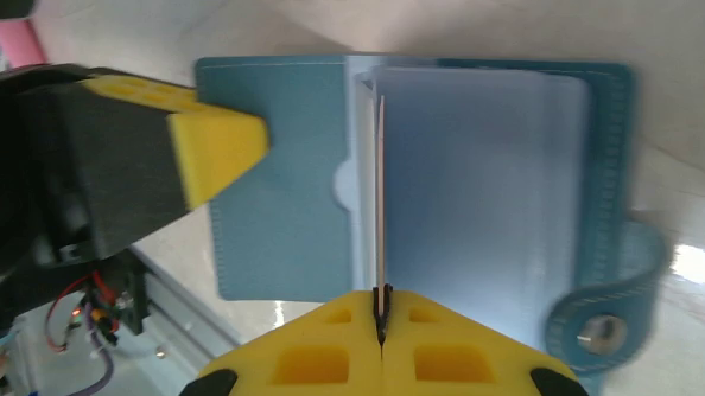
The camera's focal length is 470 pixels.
Input: How far do I need to slide sideways to line up with the card holder at (487,178)? Use cm.
Output: right: 3.0
Input: Forward distance along the gripper's axis, fingertips to the card holder at (487,178)? Use cm.
Output: 4.7
